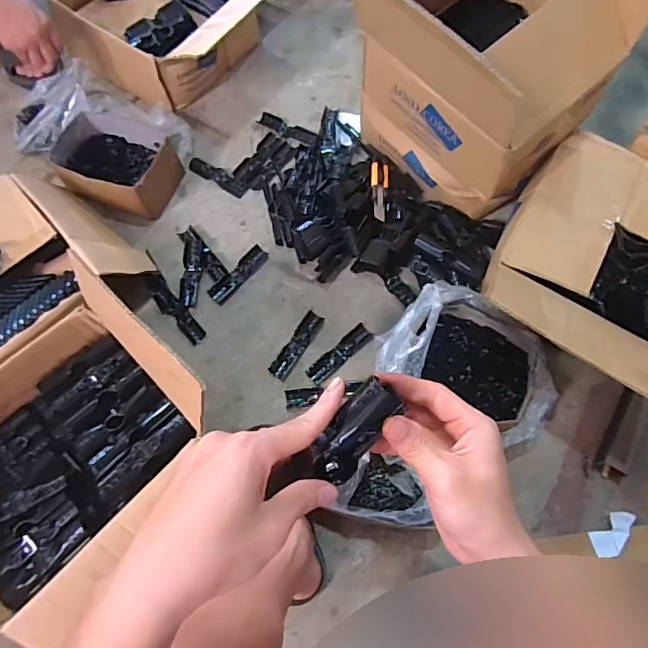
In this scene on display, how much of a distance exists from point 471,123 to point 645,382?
0.417 m

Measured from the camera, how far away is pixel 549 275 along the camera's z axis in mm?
738

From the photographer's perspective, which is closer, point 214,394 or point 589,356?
point 589,356

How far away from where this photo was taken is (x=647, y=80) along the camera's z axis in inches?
40.41

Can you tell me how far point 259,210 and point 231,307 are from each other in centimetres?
20.3

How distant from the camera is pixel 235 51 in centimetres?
107.0

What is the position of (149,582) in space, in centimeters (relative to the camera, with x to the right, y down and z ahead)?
(-9.0, 13.4, 26.2)

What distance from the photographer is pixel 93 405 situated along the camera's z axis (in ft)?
2.407

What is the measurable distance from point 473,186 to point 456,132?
9.7 cm

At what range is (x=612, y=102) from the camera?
0.987 metres

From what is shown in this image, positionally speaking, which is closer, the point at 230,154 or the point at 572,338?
the point at 572,338

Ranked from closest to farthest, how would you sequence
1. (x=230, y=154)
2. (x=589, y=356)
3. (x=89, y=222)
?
(x=589, y=356) → (x=89, y=222) → (x=230, y=154)

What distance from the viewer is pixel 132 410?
2.323ft

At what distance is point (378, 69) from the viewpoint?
0.810 metres

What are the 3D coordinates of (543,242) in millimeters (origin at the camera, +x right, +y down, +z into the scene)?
(345, -128, 769)

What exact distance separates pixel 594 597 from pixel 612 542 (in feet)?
0.290

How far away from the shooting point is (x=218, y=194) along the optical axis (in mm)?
975

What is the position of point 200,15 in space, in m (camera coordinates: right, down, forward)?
(-0.251, -0.632, 1.033)

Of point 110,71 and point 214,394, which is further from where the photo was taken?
point 110,71

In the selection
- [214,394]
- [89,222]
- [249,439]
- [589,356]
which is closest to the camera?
[249,439]

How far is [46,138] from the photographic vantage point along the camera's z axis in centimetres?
101.0

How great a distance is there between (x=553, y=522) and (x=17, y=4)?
1214 mm

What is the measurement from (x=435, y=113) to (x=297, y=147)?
13.13 inches
